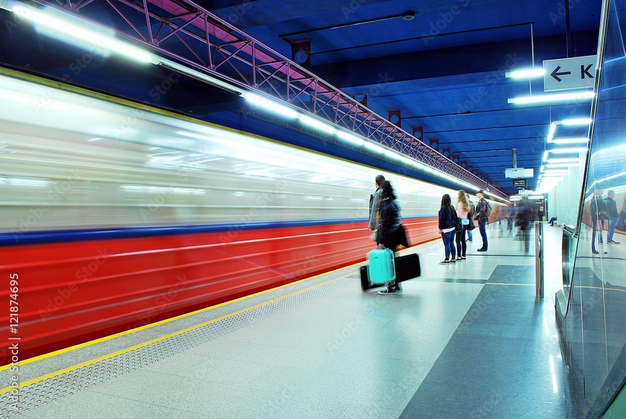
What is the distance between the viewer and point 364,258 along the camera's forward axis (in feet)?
34.0

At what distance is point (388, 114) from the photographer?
14.8m

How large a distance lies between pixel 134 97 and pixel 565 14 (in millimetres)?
7588

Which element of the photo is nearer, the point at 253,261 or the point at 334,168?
the point at 253,261

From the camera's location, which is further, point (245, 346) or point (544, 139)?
point (544, 139)

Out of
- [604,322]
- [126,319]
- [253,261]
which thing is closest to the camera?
[604,322]

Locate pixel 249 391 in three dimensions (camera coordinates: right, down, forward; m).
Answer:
(-0.41, 1.16, 2.72)

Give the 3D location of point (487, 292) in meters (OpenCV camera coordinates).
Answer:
(2.34, 1.11, 5.69)

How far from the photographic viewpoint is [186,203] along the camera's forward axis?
16.0 feet

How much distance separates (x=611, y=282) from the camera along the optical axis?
1549 mm

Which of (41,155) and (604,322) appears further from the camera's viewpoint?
(41,155)

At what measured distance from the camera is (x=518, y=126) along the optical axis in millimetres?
16875

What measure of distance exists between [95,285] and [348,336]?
91.3 inches

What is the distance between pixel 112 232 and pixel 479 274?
19.4ft

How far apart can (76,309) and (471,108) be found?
13179 mm

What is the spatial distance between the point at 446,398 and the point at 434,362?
62cm

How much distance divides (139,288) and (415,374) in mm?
2804

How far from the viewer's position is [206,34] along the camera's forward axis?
6.42 metres

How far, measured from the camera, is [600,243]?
5.70 feet

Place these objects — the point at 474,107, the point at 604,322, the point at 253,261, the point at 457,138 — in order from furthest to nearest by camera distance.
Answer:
the point at 457,138 → the point at 474,107 → the point at 253,261 → the point at 604,322

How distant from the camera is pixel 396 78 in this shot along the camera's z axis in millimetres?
9500

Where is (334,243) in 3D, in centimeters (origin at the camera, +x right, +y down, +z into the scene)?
(45, 70, 880)

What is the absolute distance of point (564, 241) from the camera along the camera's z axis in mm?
4273
